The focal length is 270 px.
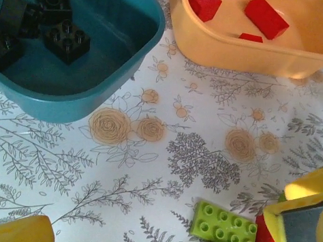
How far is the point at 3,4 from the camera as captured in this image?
0.798ft

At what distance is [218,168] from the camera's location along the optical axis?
279mm

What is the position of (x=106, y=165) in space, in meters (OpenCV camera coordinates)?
(-0.050, 0.041, 0.246)

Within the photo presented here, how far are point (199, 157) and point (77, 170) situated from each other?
0.399 feet

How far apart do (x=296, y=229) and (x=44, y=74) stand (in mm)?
253

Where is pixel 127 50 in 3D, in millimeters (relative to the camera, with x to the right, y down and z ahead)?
(-38, -79, 305)

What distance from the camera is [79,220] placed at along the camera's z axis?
0.722 feet

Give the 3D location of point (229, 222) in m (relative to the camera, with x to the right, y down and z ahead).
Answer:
(0.065, 0.096, 0.245)

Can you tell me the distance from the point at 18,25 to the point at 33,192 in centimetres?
14.7

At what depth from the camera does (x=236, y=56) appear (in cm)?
30.7

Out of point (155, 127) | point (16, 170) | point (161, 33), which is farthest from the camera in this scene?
point (155, 127)

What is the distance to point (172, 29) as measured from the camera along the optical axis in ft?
1.141

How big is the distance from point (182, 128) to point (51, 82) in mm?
138

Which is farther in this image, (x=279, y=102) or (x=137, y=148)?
(x=279, y=102)

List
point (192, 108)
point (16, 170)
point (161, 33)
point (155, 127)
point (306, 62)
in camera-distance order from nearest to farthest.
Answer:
point (16, 170), point (161, 33), point (155, 127), point (192, 108), point (306, 62)

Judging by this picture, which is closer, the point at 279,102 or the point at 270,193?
the point at 270,193

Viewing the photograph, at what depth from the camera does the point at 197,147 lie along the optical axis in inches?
11.12

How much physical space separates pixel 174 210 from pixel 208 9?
25.7 centimetres

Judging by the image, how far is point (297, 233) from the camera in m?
0.164

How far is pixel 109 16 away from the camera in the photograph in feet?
1.009

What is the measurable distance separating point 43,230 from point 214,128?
23.4cm

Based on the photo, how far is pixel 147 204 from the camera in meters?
0.241

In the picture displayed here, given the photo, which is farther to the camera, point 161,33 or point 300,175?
point 300,175
